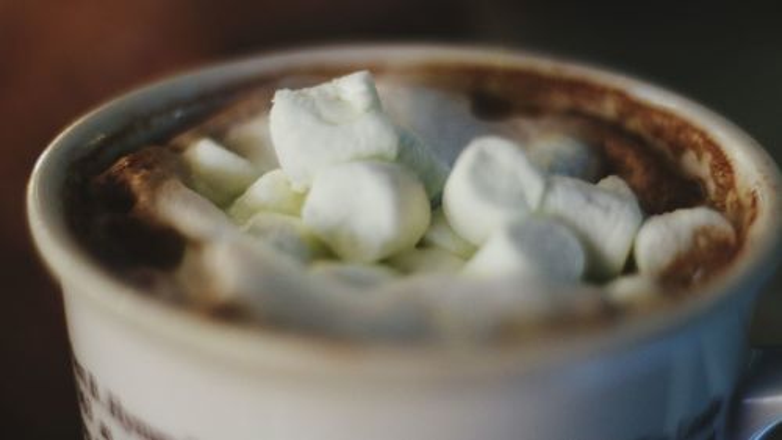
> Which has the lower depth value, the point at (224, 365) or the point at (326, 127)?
The point at (224, 365).
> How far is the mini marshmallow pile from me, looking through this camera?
Approximately 161 mm.
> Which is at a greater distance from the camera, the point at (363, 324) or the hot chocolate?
The hot chocolate.
